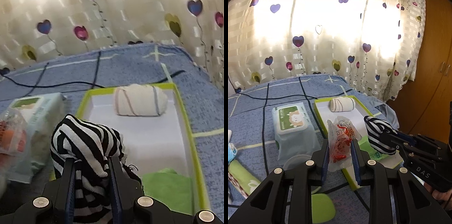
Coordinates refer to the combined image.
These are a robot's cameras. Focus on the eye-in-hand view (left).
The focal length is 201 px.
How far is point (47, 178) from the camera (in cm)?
25.1
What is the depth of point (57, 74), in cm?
53.3
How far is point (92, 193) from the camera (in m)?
0.106
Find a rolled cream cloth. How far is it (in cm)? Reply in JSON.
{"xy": [140, 100], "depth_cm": 28.5}
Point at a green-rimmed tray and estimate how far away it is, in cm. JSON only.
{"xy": [184, 119], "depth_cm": 24.3}
